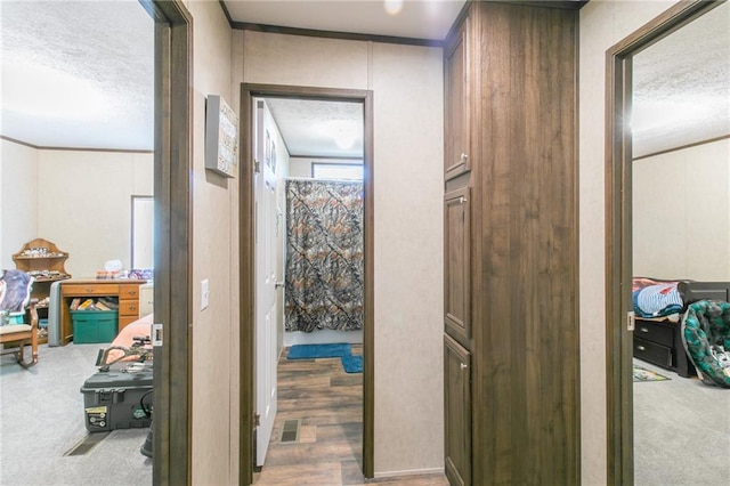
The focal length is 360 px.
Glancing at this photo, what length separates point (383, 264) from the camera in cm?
213

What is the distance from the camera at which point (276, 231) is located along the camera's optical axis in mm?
3414

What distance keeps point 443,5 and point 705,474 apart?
2376 mm

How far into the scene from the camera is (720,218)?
1334 mm

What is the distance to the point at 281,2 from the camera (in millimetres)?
1807

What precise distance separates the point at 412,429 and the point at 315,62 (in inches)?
87.8

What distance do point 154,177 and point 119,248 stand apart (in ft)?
0.91

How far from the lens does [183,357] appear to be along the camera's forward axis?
130 centimetres

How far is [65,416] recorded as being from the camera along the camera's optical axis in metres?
1.25

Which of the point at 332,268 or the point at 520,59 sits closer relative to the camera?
the point at 520,59

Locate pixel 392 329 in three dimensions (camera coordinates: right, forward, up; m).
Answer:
(0.17, 2.13, -0.51)

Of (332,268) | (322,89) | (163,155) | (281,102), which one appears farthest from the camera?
(332,268)

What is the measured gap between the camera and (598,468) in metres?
1.68

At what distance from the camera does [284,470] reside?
7.09ft

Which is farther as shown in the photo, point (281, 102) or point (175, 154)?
point (281, 102)

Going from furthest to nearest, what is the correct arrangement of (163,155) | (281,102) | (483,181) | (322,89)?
(281,102)
(322,89)
(483,181)
(163,155)

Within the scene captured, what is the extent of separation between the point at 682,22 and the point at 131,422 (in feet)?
10.0

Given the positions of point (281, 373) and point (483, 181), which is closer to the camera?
point (483, 181)

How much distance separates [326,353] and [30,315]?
3.54 m

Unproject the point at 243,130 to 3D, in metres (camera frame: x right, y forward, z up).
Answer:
(-0.69, 2.03, 0.64)

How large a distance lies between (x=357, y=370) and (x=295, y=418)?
1.02 meters

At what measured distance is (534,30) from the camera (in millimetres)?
1771

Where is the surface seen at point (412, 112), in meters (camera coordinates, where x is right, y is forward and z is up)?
(0.28, 2.14, 0.78)
